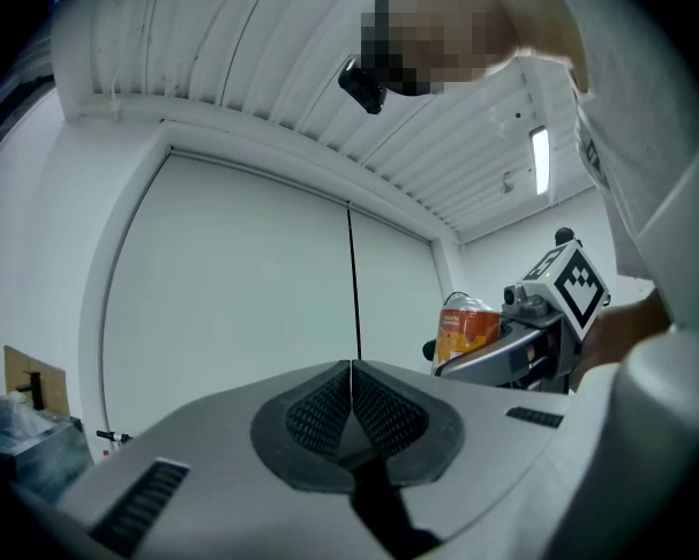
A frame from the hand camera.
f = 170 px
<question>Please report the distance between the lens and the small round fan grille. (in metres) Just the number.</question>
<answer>can't see any small round fan grille</answer>
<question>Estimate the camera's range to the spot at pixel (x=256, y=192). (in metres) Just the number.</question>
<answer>1.17</answer>
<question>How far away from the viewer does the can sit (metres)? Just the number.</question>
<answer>0.14</answer>
